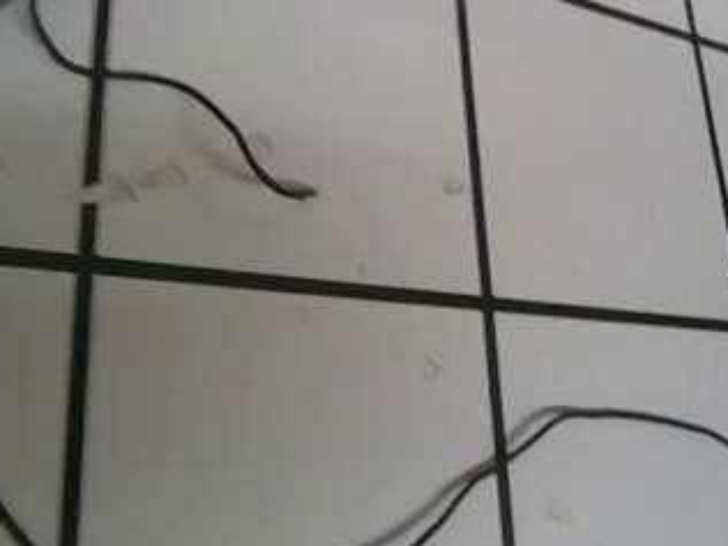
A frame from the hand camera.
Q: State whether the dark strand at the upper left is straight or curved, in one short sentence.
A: It is curved, bending in a wavy line.
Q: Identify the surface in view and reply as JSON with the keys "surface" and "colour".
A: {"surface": "tiles", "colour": "white or pale grey"}
Q: I wonder if the point at <254, 475> is further away from the camera than the point at <431, 365>.
A: No
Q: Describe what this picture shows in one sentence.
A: Thin, dark, cord-like strands lie curved across a pale tiled surface with dark lines between the tiles and a few faint marks or bits on it.
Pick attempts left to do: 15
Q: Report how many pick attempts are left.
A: 15 pick attempts
Q: Camera-to-point at <507, 54> range?
A: 10.1 inches
Q: I need the depth offset of the white tiles located at <277, 415> relative to the point at <42, 487>, please.
A: 1.0 inches
